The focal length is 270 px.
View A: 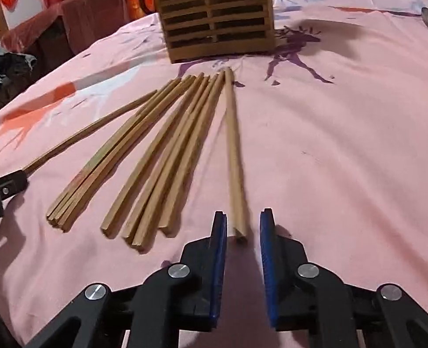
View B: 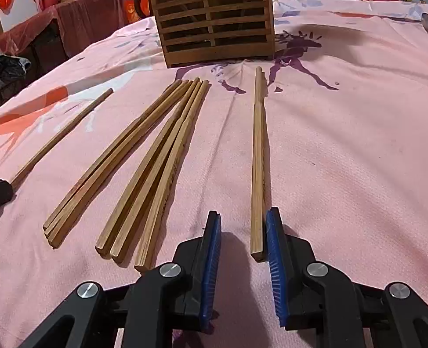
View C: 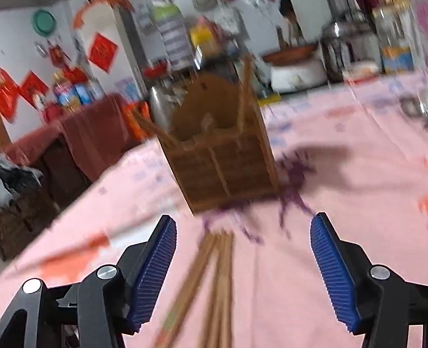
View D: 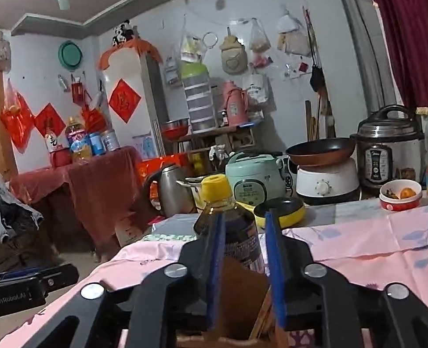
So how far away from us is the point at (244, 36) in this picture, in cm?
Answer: Close to 230.5 centimetres.
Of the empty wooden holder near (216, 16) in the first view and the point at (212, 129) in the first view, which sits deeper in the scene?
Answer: The empty wooden holder near (216, 16) in the first view is further away.
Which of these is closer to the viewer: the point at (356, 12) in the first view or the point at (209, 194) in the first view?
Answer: The point at (209, 194) in the first view is nearer the lens.
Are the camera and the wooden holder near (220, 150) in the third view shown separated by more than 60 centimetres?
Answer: no
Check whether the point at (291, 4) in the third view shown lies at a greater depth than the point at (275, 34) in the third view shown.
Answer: no
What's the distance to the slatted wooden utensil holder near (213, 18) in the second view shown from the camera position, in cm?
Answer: Looks like 28.3 centimetres.
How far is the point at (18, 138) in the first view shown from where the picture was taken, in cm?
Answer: Maybe 29.8 centimetres.
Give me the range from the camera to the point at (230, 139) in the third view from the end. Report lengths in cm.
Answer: Close to 18.5 centimetres.
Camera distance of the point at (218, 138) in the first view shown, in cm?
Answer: It's about 19.3 centimetres away.
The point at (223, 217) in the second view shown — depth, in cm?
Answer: Approximately 13.5 centimetres.
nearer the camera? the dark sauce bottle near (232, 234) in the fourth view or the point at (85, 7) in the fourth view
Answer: Going with the dark sauce bottle near (232, 234) in the fourth view.
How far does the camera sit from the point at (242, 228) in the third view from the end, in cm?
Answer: 12.8 centimetres.
